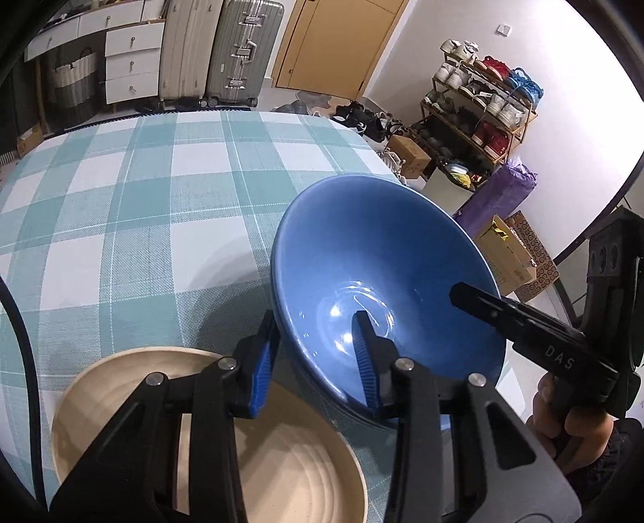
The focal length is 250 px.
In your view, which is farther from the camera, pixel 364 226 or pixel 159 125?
pixel 159 125

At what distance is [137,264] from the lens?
20.1 centimetres

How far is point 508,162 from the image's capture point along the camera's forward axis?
3.770 feet

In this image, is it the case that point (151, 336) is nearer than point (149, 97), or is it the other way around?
point (151, 336)

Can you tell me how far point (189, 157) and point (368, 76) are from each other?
9.371 ft

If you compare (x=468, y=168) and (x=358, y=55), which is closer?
(x=468, y=168)

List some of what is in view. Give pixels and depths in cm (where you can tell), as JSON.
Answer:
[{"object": "pale wooden plate", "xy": [290, 463]}, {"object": "checked tablecloth", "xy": [153, 193], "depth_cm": 25.6}, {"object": "shoe rack", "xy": [483, 109], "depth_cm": 118.3}]

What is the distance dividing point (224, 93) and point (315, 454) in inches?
77.01

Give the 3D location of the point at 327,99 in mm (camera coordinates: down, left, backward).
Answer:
(-1642, -146, -2330)

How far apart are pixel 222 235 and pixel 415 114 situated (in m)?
2.51

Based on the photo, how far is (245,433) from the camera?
0.14 metres

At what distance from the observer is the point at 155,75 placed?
107.9 cm

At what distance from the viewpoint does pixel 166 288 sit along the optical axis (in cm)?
20.1

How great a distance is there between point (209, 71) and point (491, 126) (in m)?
1.99

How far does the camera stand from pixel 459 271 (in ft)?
0.64

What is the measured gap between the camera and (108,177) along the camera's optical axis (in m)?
0.24

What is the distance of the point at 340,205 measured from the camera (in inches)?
7.11

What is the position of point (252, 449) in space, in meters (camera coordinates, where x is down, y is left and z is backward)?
(0.149, 0.046, -0.136)
